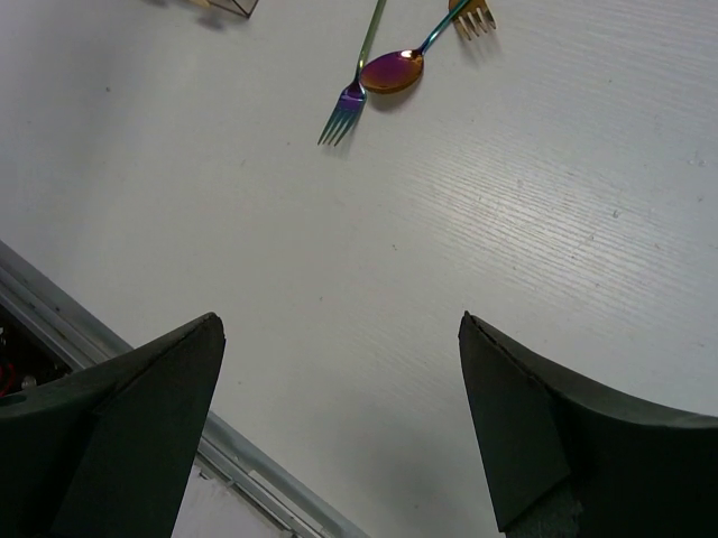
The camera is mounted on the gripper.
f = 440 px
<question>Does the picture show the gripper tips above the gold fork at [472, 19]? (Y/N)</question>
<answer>N</answer>
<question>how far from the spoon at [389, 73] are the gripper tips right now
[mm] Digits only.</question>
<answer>250</answer>
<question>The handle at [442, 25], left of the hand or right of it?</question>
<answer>right</answer>
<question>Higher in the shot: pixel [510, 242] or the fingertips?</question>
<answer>pixel [510, 242]</answer>
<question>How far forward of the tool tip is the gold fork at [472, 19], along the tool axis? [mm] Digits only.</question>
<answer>280</answer>
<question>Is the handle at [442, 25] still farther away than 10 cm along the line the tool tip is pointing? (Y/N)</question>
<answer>Y</answer>
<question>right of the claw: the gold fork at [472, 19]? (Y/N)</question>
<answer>Y</answer>
